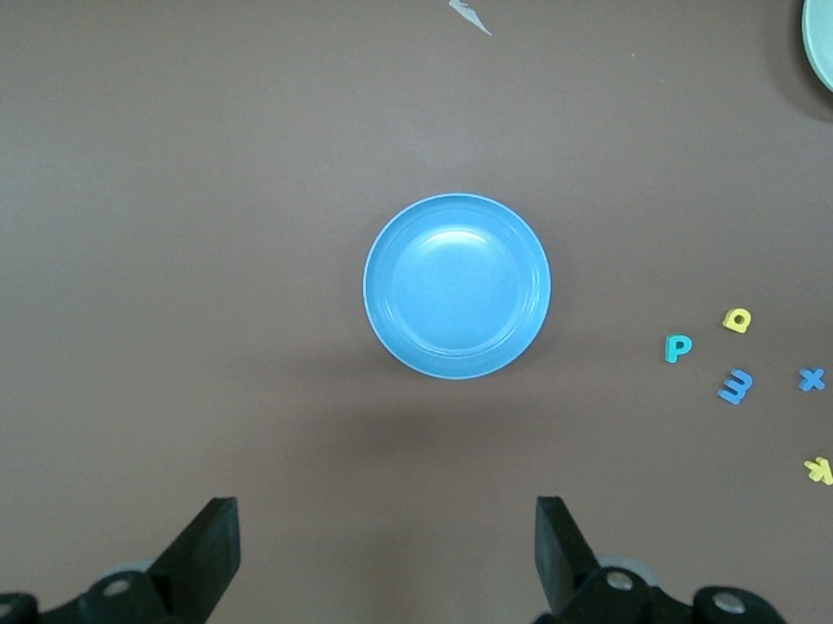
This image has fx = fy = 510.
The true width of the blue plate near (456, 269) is 20 centimeters.
